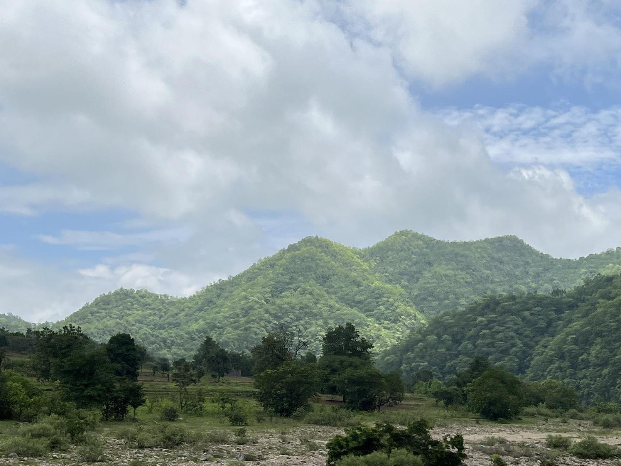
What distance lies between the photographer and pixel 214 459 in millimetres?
37528

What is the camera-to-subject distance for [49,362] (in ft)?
237

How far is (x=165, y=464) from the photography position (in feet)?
112

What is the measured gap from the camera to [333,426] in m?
64.3

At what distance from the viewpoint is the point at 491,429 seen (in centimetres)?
6939

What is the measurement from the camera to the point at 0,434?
4416 centimetres

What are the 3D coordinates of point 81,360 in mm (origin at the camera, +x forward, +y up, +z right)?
(55220, -9132, -15933)

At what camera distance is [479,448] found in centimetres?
4621

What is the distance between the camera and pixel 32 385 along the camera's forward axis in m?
61.0

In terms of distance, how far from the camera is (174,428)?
160ft
